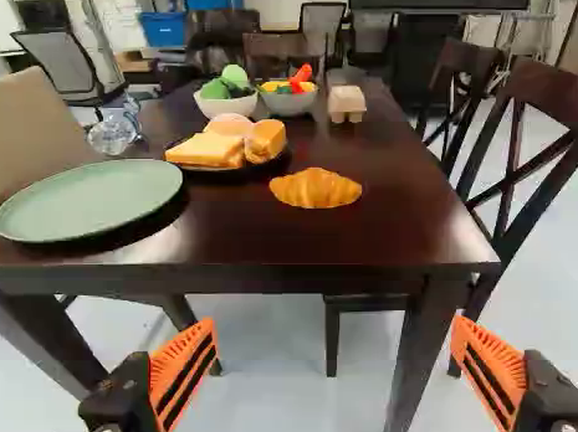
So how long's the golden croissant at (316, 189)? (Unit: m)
0.145 m.
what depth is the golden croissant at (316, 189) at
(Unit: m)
0.438 m.
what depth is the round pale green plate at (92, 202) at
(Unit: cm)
46.0 cm.
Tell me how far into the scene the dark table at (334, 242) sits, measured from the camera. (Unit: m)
0.389 m.
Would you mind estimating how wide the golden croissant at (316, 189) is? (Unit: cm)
6.0 cm.
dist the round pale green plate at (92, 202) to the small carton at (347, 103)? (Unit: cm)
58.8 cm.
